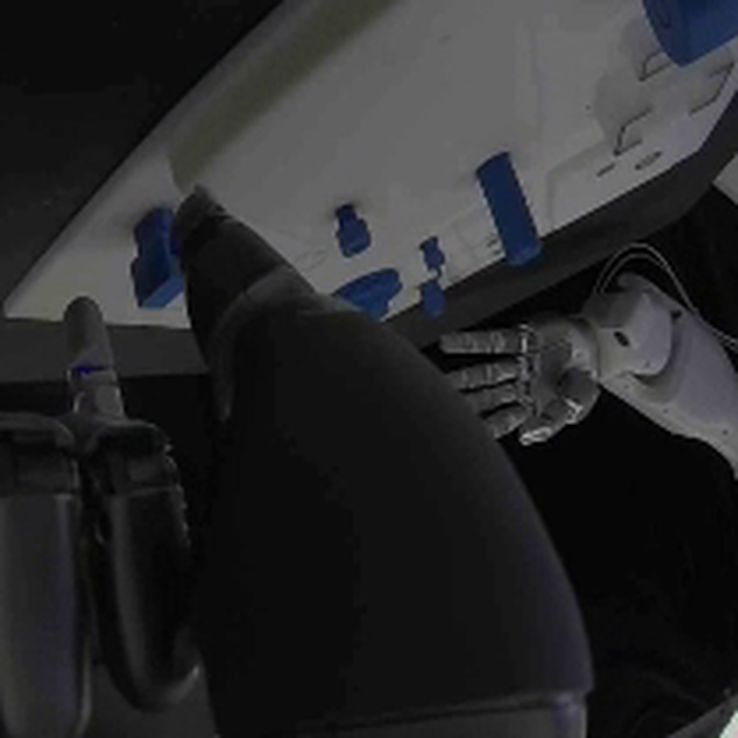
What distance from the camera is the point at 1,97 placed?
97 millimetres

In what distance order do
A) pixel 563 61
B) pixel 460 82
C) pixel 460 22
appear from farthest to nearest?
1. pixel 563 61
2. pixel 460 82
3. pixel 460 22

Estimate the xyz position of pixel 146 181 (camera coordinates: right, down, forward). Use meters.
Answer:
(-0.077, -0.055, 0.151)

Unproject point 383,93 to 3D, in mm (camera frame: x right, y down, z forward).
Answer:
(8, -70, 146)

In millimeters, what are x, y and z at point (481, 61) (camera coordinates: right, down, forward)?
(44, -82, 155)

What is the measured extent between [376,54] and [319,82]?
1.8 centimetres

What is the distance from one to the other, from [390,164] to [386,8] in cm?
8.2

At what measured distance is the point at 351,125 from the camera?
0.15 meters

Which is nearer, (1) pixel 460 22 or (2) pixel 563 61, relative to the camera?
(1) pixel 460 22

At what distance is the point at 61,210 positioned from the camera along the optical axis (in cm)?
15.1

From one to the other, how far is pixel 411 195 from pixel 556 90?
0.09m

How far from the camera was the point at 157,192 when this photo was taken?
0.16 meters

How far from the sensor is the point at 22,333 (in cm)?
21.2

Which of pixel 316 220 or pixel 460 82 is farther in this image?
pixel 316 220

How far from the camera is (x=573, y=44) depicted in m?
0.19

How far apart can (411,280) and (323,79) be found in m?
0.31

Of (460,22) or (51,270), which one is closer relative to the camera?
(460,22)

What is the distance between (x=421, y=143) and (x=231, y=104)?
89 millimetres

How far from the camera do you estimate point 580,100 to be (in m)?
0.24

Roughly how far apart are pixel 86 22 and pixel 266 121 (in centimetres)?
5.7

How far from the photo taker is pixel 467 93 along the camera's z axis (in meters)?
0.17

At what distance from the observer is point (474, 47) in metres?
0.15

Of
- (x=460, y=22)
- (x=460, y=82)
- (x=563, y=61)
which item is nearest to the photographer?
(x=460, y=22)
